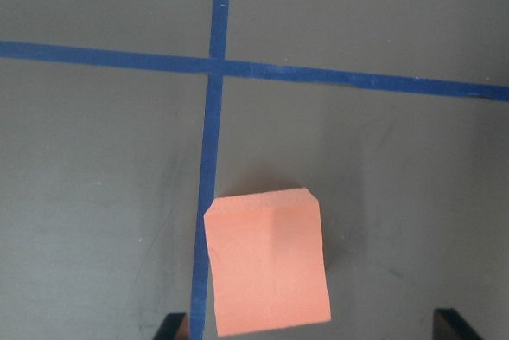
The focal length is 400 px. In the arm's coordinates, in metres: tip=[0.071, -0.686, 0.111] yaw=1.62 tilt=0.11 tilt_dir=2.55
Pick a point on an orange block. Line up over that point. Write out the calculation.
Orange block: at (264, 236)
Spot straight below the gripper: (295, 283)
Offset right in the picture ≈ -0.016 m
Offset up in the picture ≈ 0.025 m
Picture right, in the arm's axes = (cos(yaw), sin(yaw)) = (cos(1.62), sin(1.62)) = (-0.049, 0.999)
Picture up, in the arm's axes = (-sin(yaw), cos(yaw)) = (-0.999, -0.049)
Move = offset right × picture right + offset up × picture up = -0.016 × (-0.049, 0.999) + 0.025 × (-0.999, -0.049) = (-0.024, -0.017) m
New position = tip + move = (0.071, -0.686) + (-0.024, -0.017) = (0.047, -0.703) m
Distance to move = √((-0.024)² + (-0.017)²) = 0.029 m
Lined up to begin with (within 0.02 m)? 0.029 ≥ 0.02, so no
